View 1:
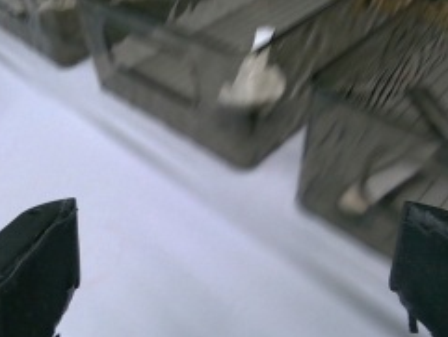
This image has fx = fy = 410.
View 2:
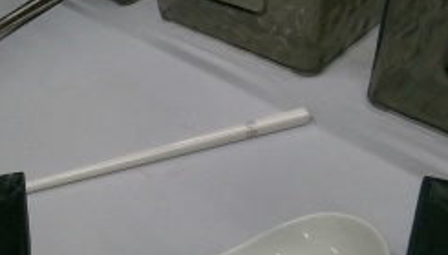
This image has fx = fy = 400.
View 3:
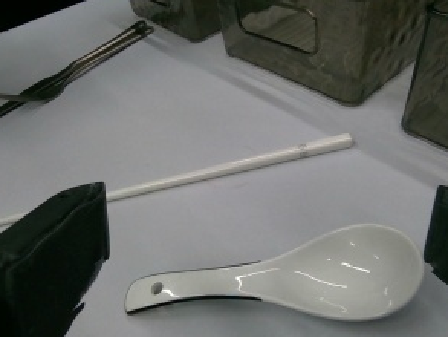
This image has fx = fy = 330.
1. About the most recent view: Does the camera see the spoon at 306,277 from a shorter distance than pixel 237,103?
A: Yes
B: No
A
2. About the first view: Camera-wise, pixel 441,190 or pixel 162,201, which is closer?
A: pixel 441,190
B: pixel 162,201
A
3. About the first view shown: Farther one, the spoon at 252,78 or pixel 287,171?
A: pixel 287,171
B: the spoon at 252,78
A
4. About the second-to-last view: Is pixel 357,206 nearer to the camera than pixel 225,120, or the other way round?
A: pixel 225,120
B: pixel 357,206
B
